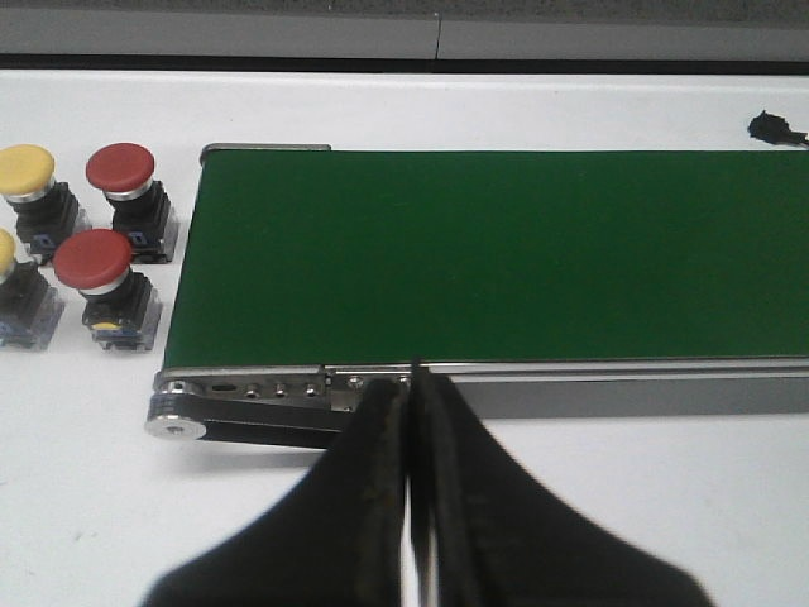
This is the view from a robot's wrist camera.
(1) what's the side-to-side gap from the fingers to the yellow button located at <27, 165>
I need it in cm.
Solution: About 21.8 centimeters to the left, I think.
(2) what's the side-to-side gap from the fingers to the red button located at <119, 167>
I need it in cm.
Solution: About 16.4 centimeters to the left, I think.
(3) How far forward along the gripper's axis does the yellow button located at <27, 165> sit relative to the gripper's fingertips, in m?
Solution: Roughly 0.274 meters.
